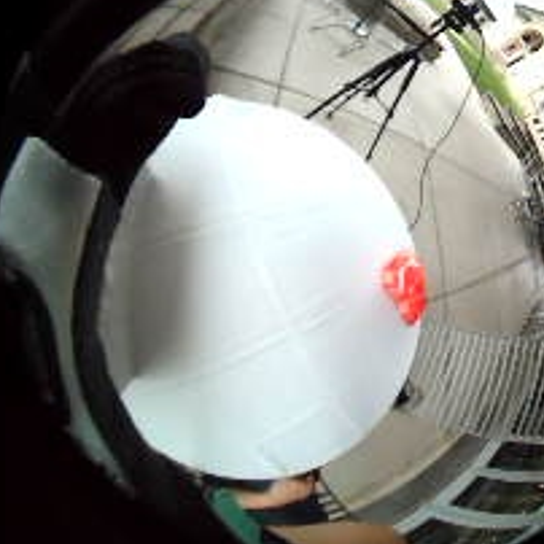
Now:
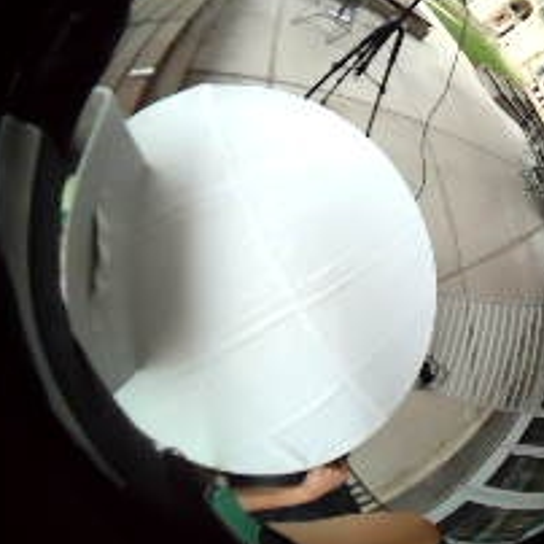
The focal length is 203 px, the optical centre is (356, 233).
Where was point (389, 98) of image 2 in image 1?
[394, 120]
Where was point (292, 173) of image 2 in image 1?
[297, 203]
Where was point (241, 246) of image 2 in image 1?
[242, 271]
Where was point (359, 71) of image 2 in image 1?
[370, 93]
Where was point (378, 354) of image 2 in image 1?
[361, 378]
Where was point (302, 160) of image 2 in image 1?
[308, 190]
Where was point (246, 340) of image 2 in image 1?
[241, 359]
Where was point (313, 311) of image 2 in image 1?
[305, 336]
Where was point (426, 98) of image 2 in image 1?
[429, 121]
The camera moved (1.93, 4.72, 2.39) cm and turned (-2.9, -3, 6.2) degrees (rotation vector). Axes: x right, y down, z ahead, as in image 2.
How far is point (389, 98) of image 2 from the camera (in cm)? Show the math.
Same point in image 1: (394, 120)
Lens distortion: too large to triangulate
Depth by eye ≈ 207.9 cm
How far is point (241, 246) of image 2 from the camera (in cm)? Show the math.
Same point in image 1: (242, 271)
Lens distortion: too large to triangulate
Depth by eye ≈ 31.0 cm
